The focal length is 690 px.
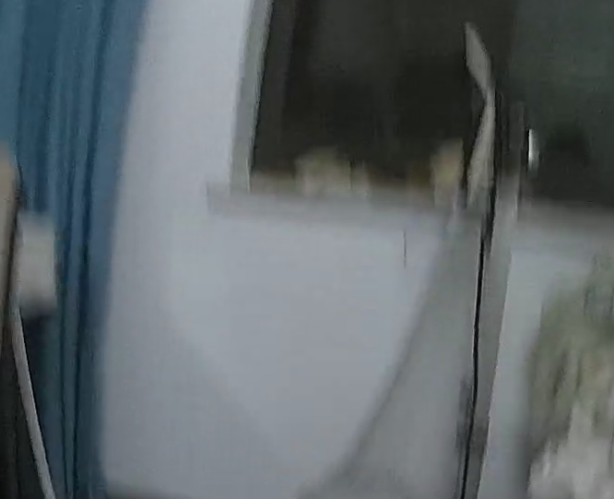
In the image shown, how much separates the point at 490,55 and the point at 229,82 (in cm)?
55.6

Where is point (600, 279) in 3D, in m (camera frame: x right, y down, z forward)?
(0.441, 0.039, 0.977)

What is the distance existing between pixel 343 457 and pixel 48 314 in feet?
2.458

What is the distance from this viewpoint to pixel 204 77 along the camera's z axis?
1.490 m

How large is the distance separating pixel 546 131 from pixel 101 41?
1.000 m

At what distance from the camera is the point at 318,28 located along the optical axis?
1479 mm

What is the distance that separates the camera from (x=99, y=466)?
158.9 cm

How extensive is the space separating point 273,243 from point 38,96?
0.661 metres

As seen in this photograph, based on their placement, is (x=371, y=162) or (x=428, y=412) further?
(x=371, y=162)

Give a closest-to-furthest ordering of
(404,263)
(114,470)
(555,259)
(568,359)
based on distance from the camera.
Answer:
1. (568,359)
2. (555,259)
3. (404,263)
4. (114,470)

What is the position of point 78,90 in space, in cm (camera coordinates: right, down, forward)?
(-52.6, -36.8, 148.8)

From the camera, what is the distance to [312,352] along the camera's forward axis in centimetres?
141.8

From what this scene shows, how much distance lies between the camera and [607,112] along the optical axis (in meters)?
1.306

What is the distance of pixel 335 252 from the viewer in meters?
1.404

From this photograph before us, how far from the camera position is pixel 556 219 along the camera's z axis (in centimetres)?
123.7

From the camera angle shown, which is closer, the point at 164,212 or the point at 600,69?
the point at 600,69

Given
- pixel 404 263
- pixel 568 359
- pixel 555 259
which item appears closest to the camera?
pixel 568 359

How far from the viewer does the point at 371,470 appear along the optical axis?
4.255 ft

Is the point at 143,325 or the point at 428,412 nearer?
the point at 428,412

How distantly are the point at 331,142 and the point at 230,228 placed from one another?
281 millimetres

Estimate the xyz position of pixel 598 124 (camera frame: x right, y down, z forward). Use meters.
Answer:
(0.584, -0.270, 1.312)

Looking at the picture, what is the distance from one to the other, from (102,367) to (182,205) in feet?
1.427

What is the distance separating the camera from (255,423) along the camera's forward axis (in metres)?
1.462
